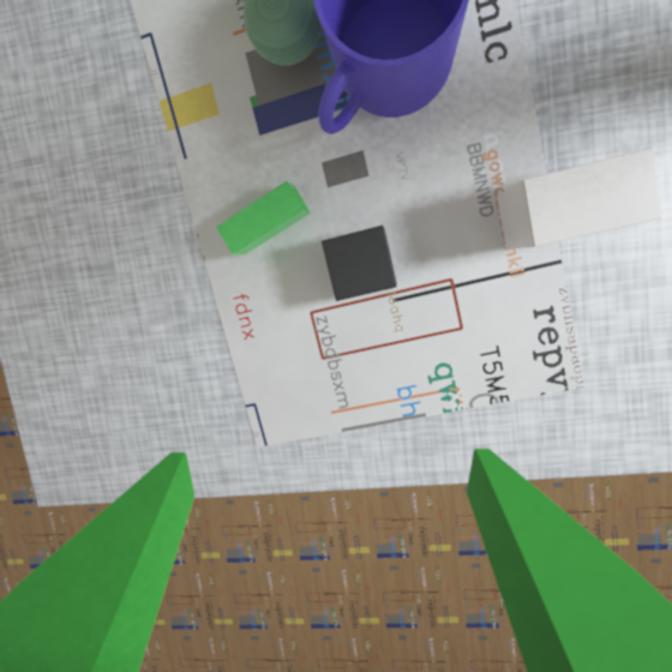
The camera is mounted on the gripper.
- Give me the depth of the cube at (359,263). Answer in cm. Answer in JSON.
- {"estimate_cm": 33.8}
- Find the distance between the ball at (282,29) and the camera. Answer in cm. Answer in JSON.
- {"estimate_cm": 31.4}
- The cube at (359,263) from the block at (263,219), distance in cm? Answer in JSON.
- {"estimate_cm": 8.5}
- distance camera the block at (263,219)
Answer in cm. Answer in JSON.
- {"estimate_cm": 35.7}
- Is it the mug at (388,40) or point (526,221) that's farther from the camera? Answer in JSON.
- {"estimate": "mug at (388,40)"}
